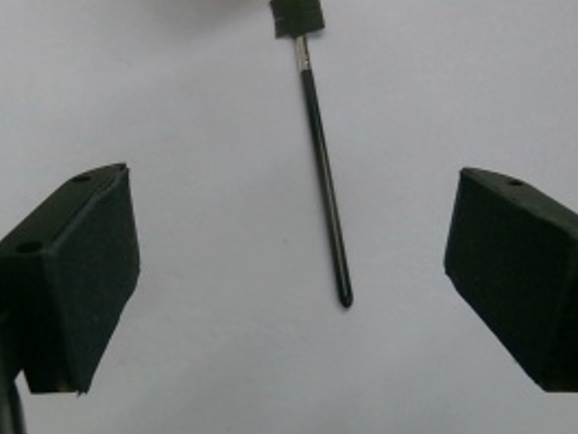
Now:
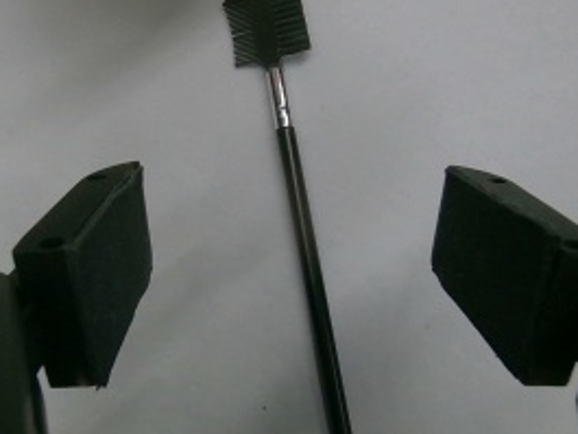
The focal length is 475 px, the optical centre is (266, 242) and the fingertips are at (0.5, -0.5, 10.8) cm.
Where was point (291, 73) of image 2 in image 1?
[311, 44]
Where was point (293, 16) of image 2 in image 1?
[314, 9]
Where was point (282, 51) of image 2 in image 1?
[306, 28]
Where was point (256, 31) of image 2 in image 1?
[290, 17]
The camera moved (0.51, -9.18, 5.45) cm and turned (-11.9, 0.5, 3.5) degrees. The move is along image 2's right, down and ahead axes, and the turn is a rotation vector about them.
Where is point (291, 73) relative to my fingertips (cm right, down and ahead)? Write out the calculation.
Same point in image 1: (311, 44)
Lens distortion: small
Corrected for the turn = (311, 44) rotated by (11.9, -0.5, -3.5) degrees = (295, -87)
Disparity in y = -87 − 73 = -160 px
Pixels from centre = -87 − 242 = -329 px
Depth = (focal length × move down − pixels from centre × move ahead) / disparity = (475 × (-9.18) − (-329) × 5.45) / (-160) = (-4360.5 − (-1793.05)) / (-160) = -2567.45 / (-160) = 16.0 cm
Right of the camera = (x − centre x) × depth / focal length = (291 − 266) × 16.0 / 475 = 0.8 cm
Down from the camera = (y − centre y) × depth / focal length = (73 − 242) × 16.0 / 475 = -5.7 cm
Offset = (right, down, depth) − fingertips = (0.8, -5.7, 16.0) − (0.5, -0.5, 10.8) = (0.3, -5.2, 5.2) cm
Is that point where the fingertips would close? no
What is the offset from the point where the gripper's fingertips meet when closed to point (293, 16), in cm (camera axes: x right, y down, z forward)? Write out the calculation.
Same point in image 1: (314, 9)
Lens distortion: small
Corrected for the turn = (314, 9) rotated by (11.9, -0.5, -3.5) degrees = (297, -132)
Disparity in y = -132 − 16 = -148 px
Pixels from centre = -132 − 242 = -374 px
Depth = (focal length × move down − pixels from centre × move ahead) / disparity = (475 × (-9.18) − (-374) × 5.45) / (-148) = (-4360.5 − (-2038.3)) / (-148) = -2322.2 / (-148) = 15.7 cm
Right of the camera = (x − centre x) × depth / focal length = (293 − 266) × 15.7 / 475 = 0.9 cm
Down from the camera = (y − centre y) × depth / focal length = (16 − 242) × 15.7 / 475 = -7.5 cm
Offset = (right, down, depth) − fingertips = (0.9, -7.5, 15.7) − (0.5, -0.5, 10.8) = (0.4, -7.0, 4.9) cm
Is that point where the fingertips would close? no
